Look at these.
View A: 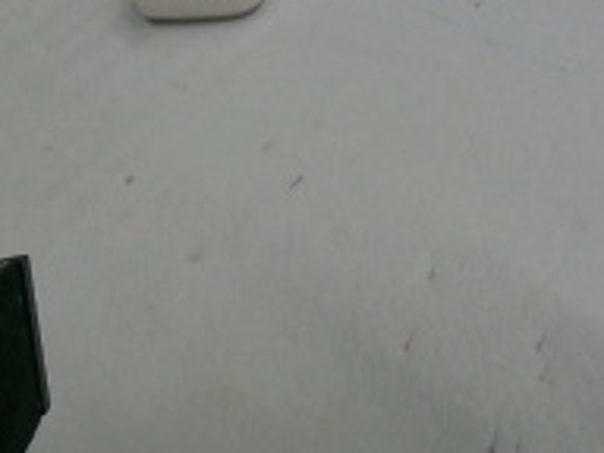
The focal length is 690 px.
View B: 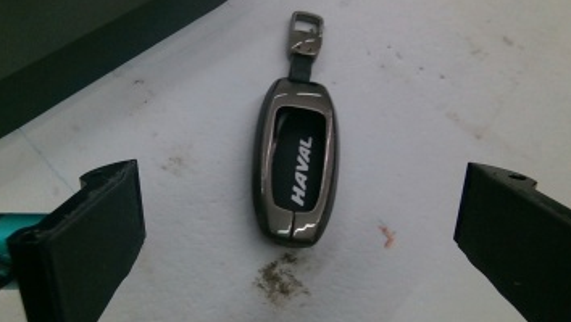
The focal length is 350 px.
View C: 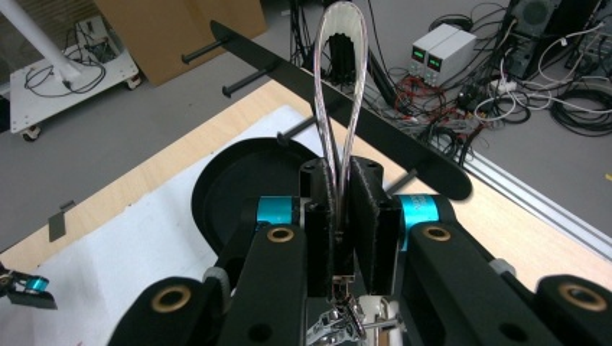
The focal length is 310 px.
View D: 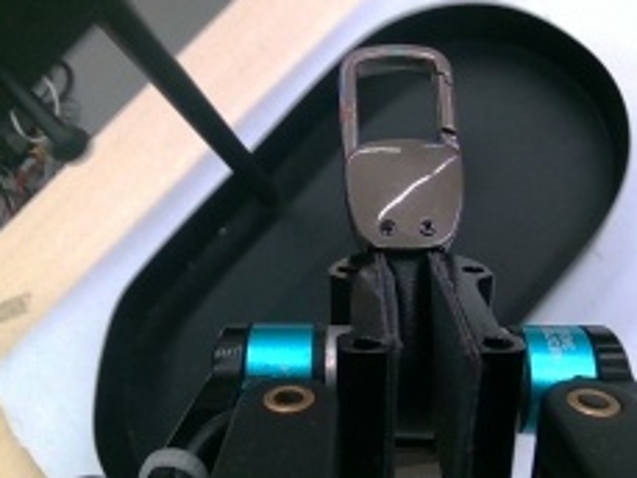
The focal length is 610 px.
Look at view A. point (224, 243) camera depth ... 167 millimeters
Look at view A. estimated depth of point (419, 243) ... 166 millimeters
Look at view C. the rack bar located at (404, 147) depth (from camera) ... 166 millimeters
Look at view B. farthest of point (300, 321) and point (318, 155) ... Point (318, 155)
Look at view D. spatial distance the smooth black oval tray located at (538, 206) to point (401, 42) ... 111 millimeters
